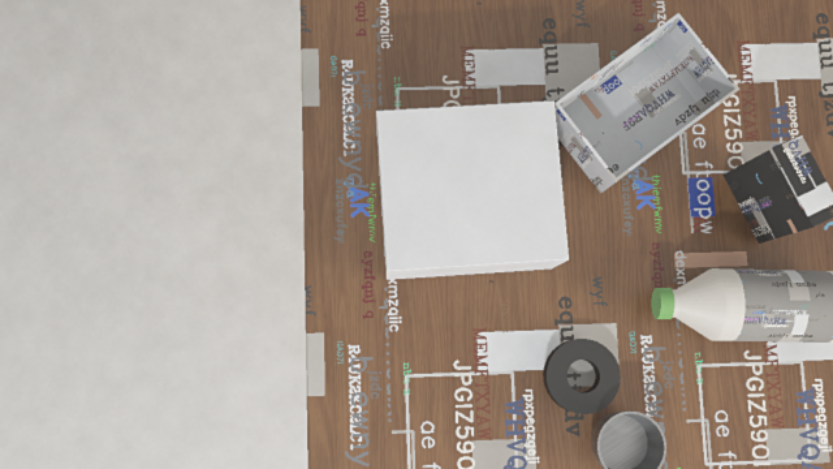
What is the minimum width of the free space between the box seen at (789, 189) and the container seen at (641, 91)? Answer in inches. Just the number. 2.3
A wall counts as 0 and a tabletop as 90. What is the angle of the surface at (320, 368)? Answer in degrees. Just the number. 90
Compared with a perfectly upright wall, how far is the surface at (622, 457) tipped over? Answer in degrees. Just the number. 90
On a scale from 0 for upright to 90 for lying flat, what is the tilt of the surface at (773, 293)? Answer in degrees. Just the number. 75
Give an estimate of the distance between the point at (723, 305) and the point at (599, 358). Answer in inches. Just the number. 4.9
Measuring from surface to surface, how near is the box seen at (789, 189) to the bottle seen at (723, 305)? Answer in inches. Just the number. 1.2
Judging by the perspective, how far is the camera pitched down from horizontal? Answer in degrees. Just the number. 82
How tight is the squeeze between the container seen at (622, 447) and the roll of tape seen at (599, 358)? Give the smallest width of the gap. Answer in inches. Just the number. 0.3
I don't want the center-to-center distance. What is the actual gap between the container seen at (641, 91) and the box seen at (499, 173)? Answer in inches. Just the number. 0.3
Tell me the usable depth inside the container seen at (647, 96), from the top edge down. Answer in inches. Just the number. 2.2
